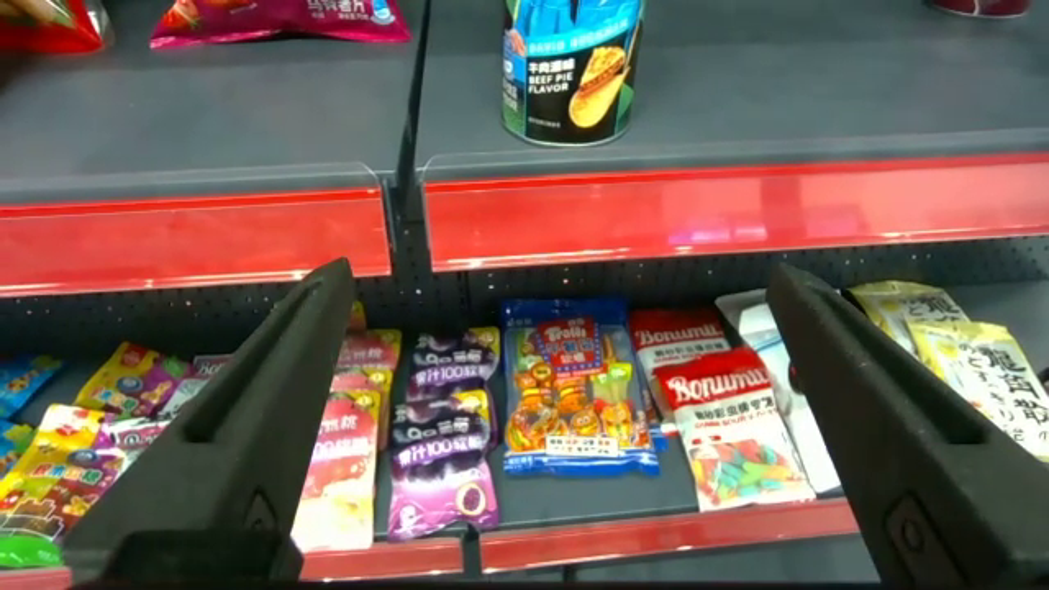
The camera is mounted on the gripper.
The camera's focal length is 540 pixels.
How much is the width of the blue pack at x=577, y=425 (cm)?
About 15.3 centimetres.
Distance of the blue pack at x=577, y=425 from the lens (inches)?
22.8 inches from the camera.
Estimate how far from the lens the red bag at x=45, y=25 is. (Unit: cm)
The red bag at x=45, y=25 sits about 35.0 centimetres away.
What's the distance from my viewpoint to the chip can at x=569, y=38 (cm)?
22.0 centimetres or so.
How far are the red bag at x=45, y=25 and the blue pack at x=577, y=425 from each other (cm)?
53.7 centimetres or so.
